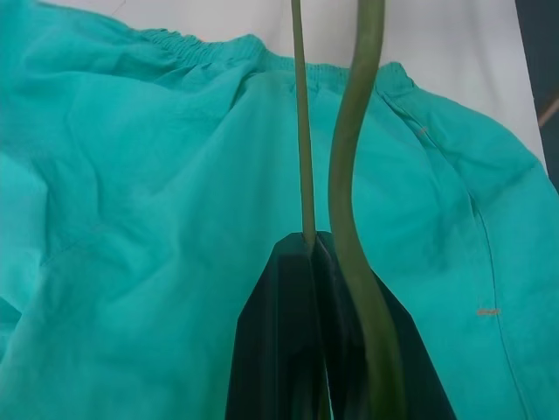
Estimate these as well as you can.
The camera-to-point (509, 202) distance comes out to 190 millimetres.
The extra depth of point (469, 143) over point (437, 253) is 36 millimetres.
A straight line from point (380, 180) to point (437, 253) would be 48 millimetres long.
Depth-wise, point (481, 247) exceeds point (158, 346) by 28 millimetres.
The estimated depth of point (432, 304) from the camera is 161 millimetres.
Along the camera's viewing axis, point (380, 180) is 190 millimetres out.
